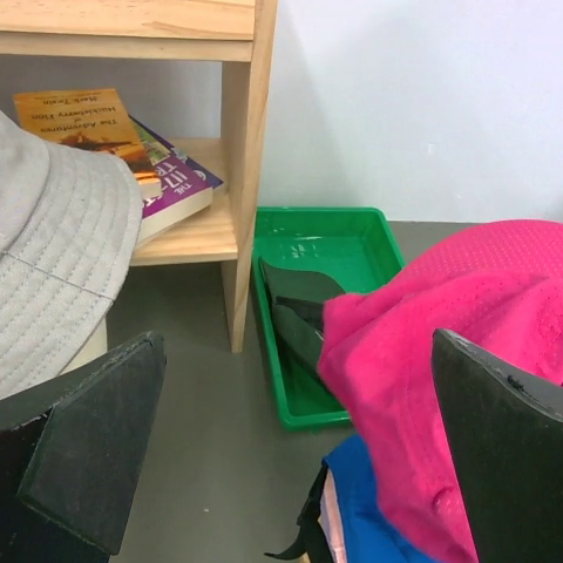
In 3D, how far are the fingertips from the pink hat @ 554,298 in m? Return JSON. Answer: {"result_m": 0.153}
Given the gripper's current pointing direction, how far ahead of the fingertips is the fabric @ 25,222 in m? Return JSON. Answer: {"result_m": 0.062}
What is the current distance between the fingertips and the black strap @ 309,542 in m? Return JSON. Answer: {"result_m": 0.297}
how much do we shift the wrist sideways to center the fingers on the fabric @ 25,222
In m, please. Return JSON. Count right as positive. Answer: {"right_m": -0.116}
